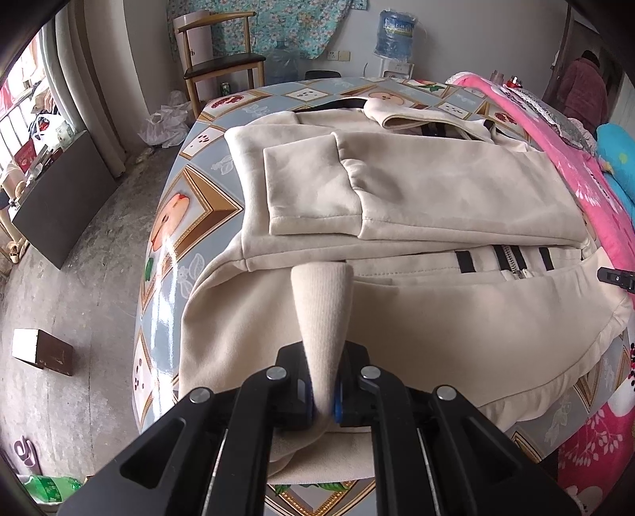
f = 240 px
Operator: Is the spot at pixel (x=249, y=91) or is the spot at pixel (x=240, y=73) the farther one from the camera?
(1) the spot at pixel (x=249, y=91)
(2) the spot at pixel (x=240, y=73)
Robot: 2
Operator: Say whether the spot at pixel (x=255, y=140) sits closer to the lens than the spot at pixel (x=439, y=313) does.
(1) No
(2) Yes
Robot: 1
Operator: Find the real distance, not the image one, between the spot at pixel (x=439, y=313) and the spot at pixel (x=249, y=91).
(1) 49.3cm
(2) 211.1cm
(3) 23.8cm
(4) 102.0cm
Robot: 1
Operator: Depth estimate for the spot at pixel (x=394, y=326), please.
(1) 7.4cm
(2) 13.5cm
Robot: 2
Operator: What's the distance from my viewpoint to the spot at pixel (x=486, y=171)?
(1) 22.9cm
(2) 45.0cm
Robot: 1
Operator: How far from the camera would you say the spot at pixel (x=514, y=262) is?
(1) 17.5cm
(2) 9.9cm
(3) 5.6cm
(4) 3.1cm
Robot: 1
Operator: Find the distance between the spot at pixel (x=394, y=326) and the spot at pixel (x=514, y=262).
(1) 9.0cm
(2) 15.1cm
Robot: 2
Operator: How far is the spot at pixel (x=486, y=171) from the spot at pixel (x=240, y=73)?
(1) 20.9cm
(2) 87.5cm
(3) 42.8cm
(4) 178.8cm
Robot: 4
